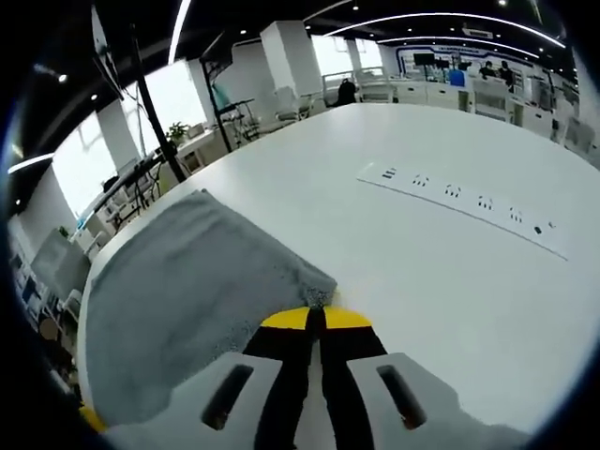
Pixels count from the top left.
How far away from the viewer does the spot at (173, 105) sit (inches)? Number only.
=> 117.5
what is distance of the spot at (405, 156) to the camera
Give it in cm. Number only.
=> 26.8
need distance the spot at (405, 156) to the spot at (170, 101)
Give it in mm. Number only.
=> 4764
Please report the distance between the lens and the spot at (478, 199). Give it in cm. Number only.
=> 15.9
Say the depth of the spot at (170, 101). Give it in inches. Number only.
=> 113.8
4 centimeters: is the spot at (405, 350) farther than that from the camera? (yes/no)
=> Yes
